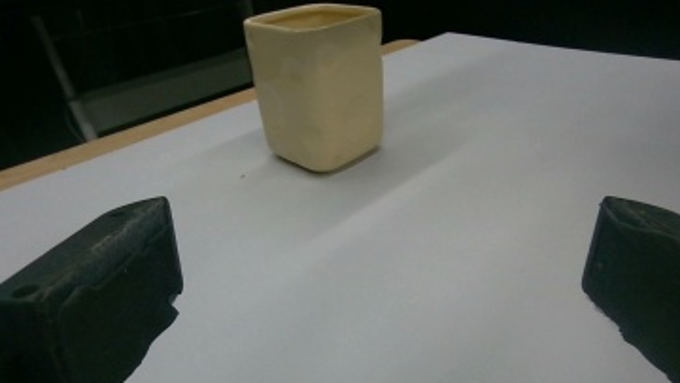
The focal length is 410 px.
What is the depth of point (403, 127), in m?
0.404
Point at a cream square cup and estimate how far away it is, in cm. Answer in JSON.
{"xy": [312, 42], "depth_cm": 26.6}
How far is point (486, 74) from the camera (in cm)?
51.9
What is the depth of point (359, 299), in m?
0.223
